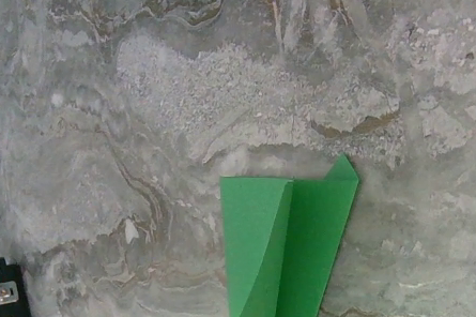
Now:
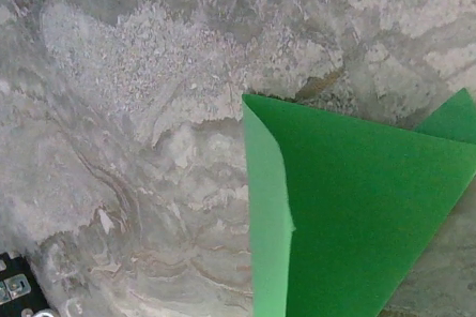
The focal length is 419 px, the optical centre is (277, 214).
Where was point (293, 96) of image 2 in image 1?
[350, 130]
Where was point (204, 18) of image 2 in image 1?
[282, 62]
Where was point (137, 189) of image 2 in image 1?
[175, 201]
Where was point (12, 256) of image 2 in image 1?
[7, 262]
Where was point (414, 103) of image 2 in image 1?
[453, 143]
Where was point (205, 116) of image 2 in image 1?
[264, 140]
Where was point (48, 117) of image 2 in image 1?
[97, 130]
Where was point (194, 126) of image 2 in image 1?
[250, 149]
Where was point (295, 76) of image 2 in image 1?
[355, 114]
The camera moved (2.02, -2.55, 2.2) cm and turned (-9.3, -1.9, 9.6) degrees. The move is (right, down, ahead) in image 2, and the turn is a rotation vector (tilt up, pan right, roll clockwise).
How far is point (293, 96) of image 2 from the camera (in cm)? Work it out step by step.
Same point in image 1: (350, 130)
Lens distortion: small
With the camera's turn undone = (350, 130) rotated by (9.3, 1.9, -9.6) degrees = (347, 43)
Disparity in x = 347 - 293 = 54 px
Pixels from centre = 347 - 277 = 70 px
Depth = (focal length × move right - pixels from centre × move ahead) / disparity = (419 × 2.02 - 70 × 2.2) / 54 = (846.38 - 154) / 54 = 692.38 / 54 = 12.8 cm
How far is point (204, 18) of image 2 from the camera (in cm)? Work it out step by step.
Same point in image 1: (282, 62)
Lens distortion: small
With the camera's turn undone = (282, 62) rotated by (9.3, 1.9, -9.6) degrees = (263, -20)
Disparity in x = 263 - 204 = 59 px
Pixels from centre = 263 - 277 = -14 px
Depth = (focal length × move right - pixels from centre × move ahead) / disparity = (419 × 2.02 - (-14) × 2.2) / 59 = (846.38 - (-30.8)) / 59 = 877.18 / 59 = 14.9 cm
